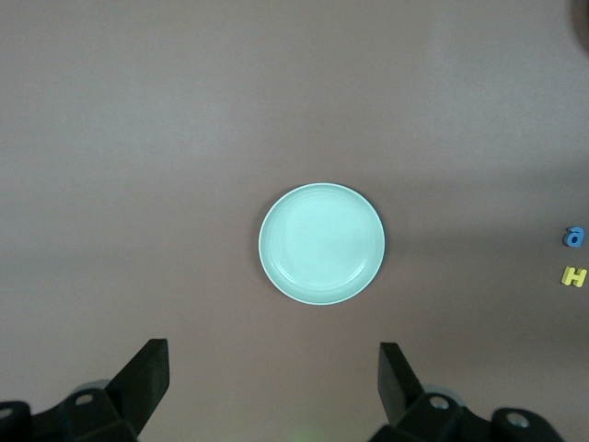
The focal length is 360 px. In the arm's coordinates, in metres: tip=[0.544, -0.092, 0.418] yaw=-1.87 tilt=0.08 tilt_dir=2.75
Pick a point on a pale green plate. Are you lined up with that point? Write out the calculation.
Pale green plate: at (322, 234)
Going straight down, the gripper lands at: (293, 218)
Offset right in the picture ≈ 0.047 m
Offset up in the picture ≈ -0.027 m
Picture right, in the arm's axes = (cos(yaw), sin(yaw)) = (cos(-1.87), sin(-1.87)) = (-0.295, -0.956)
Picture up, in the arm's axes = (-sin(yaw), cos(yaw)) = (0.956, -0.295)
Move = offset right × picture right + offset up × picture up = 0.047 × (-0.295, -0.956) + (-0.027) × (0.956, -0.295) = (-0.040, -0.037) m
Goal = tip + move = (0.544, -0.092) + (-0.040, -0.037) = (0.504, -0.129) m
Distance to move = √((-0.040)² + (-0.037)²) = 0.054 m
Lined up (within 0.02 m)? 0.054 ≥ 0.02, so no
